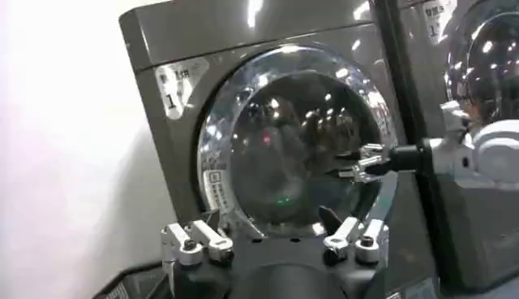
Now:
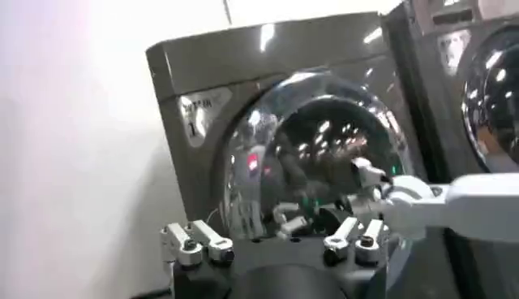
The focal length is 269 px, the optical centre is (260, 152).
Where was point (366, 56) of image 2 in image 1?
[350, 24]
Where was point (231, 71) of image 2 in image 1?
[209, 40]
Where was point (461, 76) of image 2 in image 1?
[445, 46]
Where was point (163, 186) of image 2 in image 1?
[150, 163]
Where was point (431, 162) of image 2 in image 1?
[412, 134]
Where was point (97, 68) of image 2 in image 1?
[74, 41]
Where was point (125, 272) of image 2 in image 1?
[115, 248]
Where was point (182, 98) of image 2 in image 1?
[159, 69]
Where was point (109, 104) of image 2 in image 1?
[89, 79]
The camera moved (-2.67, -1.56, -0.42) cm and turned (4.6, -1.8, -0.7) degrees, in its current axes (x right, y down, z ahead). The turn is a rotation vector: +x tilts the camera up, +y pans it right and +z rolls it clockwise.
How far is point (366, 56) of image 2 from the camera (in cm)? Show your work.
Match in image 1: (350, 24)
Lens distortion: small
Without the rotation = (350, 24) rotated by (-4.6, 1.8, 0.7) degrees = (358, 49)
Shift in x = 358 - 366 = -8 px, too small to triangulate
Depth by eye ≈ 76.1 cm
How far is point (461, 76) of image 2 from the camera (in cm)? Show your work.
Match in image 1: (445, 46)
Lens distortion: small
Without the rotation = (445, 46) rotated by (-4.6, 1.8, 0.7) degrees = (453, 70)
Shift in x = 453 - 461 = -8 px, too small to triangulate
Depth by eye ≈ 85.1 cm
